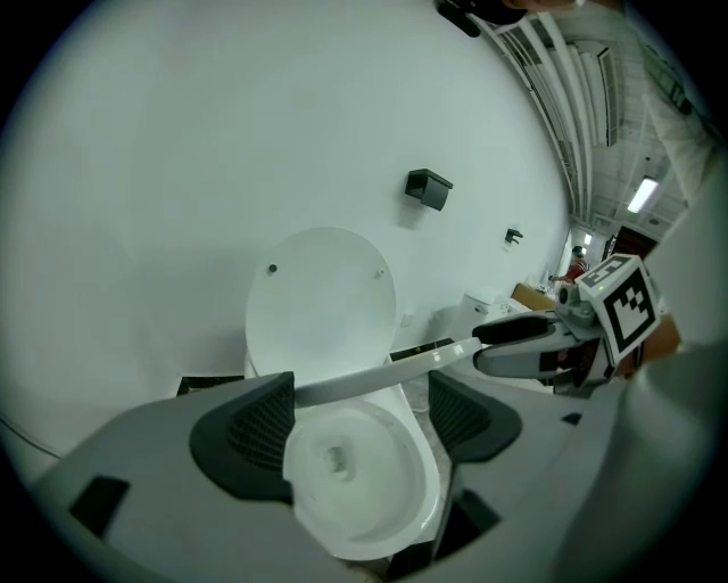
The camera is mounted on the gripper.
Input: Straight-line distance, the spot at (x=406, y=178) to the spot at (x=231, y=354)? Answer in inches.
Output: around 42.9 inches
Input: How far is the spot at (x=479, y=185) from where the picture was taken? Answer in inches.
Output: around 31.7 inches
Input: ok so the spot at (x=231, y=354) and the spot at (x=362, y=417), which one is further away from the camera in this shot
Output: the spot at (x=231, y=354)
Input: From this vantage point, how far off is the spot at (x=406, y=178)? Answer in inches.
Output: around 24.9 inches
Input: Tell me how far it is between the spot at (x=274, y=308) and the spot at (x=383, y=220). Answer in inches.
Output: around 21.5 inches
